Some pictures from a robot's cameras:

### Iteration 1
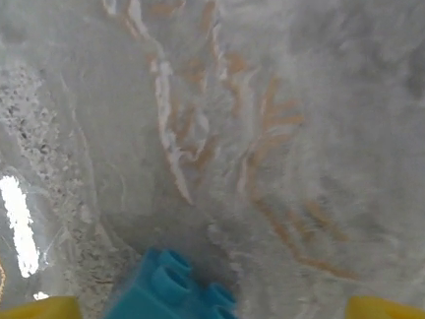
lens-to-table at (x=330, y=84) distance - 4 inches
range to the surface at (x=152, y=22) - 4 inches
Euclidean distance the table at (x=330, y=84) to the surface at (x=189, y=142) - 2 inches

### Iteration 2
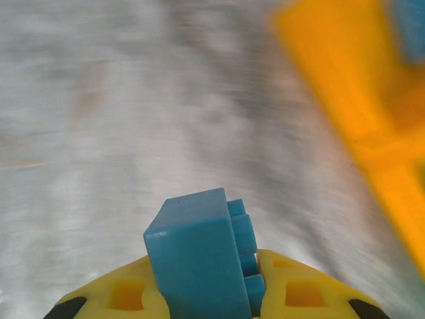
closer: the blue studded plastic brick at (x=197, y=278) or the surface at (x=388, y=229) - the blue studded plastic brick at (x=197, y=278)
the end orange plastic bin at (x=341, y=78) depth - 7 inches
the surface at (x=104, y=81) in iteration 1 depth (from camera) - 4 inches

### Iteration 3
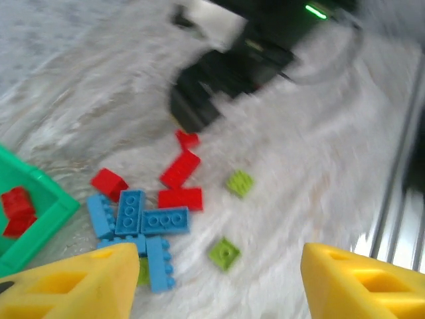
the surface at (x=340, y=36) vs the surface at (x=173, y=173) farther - the surface at (x=340, y=36)
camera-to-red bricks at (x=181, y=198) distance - 15 inches
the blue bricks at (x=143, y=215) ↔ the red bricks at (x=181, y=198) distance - 2 inches
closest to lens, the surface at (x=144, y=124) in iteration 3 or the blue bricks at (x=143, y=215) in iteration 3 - the blue bricks at (x=143, y=215) in iteration 3
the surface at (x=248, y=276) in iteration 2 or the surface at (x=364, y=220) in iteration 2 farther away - the surface at (x=364, y=220) in iteration 2
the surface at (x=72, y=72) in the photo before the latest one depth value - 7 inches
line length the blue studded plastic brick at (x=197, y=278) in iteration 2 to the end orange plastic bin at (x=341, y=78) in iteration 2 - 7 inches
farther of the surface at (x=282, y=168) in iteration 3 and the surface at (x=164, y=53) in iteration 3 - the surface at (x=164, y=53) in iteration 3
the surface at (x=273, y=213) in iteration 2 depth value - 8 inches
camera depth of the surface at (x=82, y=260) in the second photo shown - 7 inches
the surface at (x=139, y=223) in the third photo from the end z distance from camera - 4 inches
